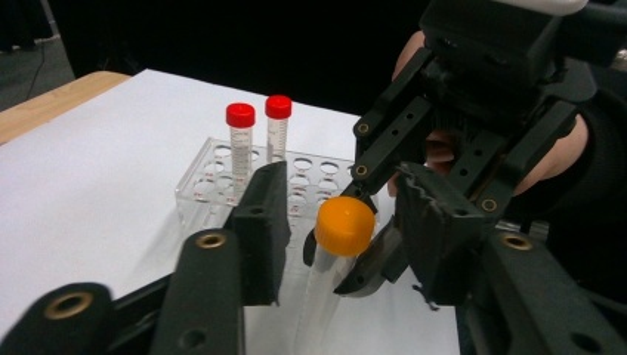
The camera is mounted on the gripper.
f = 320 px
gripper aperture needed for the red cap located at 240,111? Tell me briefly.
Around 1.9cm across.
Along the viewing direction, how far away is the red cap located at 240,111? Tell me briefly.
23.1cm.
